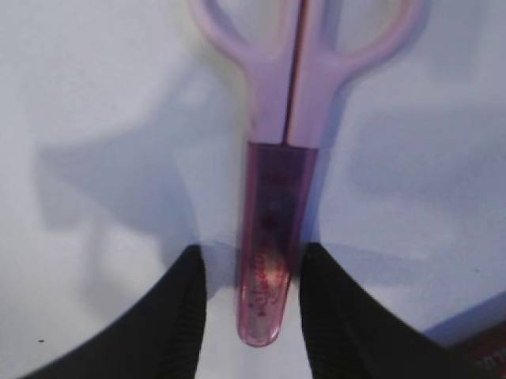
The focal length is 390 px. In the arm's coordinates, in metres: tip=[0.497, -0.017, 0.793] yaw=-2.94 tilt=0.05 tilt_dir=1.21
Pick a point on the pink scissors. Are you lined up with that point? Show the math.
Pink scissors: at (296, 75)
Going straight down, the gripper lands at: (251, 255)
Gap right in the picture: about 0.011 m
Gap up in the picture: about 0.056 m
Picture right, in the arm's axes = (cos(yaw), sin(yaw)) = (cos(-2.94), sin(-2.94)) = (-0.980, -0.200)
Picture up, in the arm's axes = (-sin(yaw), cos(yaw)) = (0.200, -0.980)
Move = gap right * picture right + gap up * picture up = 0.011 * (-0.980, -0.200) + 0.056 * (0.200, -0.980) = (0.000, -0.057) m
New position = tip + move = (0.497, -0.017) + (0.000, -0.057) = (0.497, -0.074) m
Length of the move = sqrt(0.000^2 + (-0.057)^2) = 0.057 m
Lined up (within 0.02 m)? 0.057 >= 0.02, so no
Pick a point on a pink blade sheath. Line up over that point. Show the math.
Pink blade sheath: at (280, 169)
Going straight down, the gripper lands at: (251, 255)
Gap right in the picture: about 0.008 m
Gap up in the picture: about 0.032 m
Picture right, in the arm's axes = (cos(yaw), sin(yaw)) = (cos(-2.94), sin(-2.94)) = (-0.980, -0.200)
Picture up, in the arm's axes = (-sin(yaw), cos(yaw)) = (0.200, -0.980)
Move = gap right * picture right + gap up * picture up = 0.008 * (-0.980, -0.200) + 0.032 * (0.200, -0.980) = (-0.001, -0.033) m
New position = tip + move = (0.497, -0.017) + (-0.001, -0.033) = (0.496, -0.050) m
Length of the move = sqrt((-0.001)^2 + (-0.033)^2) = 0.033 m
Lined up to begin with (within 0.02 m)? 0.033 >= 0.02, so no
